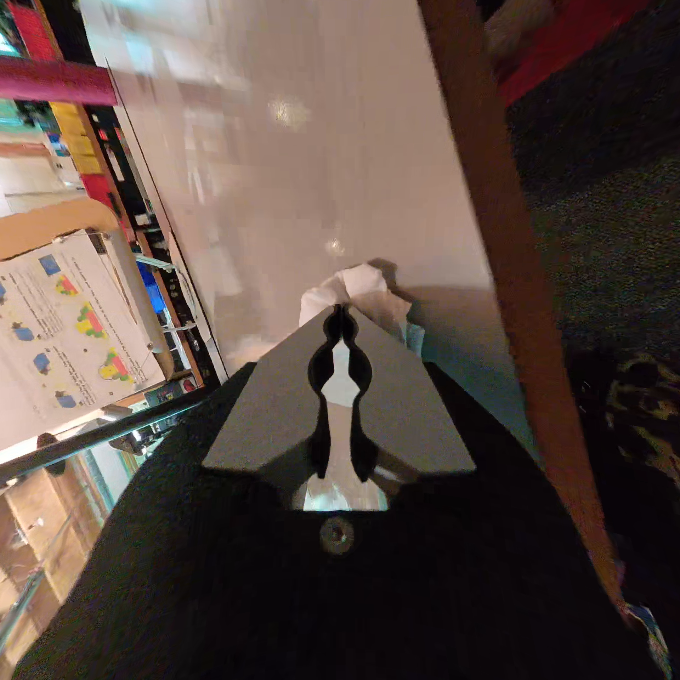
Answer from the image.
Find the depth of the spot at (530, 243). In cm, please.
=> Estimated at 9.2 centimetres.
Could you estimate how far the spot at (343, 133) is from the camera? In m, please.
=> 0.116 metres, roughly.
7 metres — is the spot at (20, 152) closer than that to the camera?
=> yes
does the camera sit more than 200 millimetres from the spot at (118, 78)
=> yes
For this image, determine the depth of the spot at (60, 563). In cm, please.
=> The camera is 375.9 centimetres from the spot at (60, 563).
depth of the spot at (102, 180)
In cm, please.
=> 150.2 centimetres from the camera.
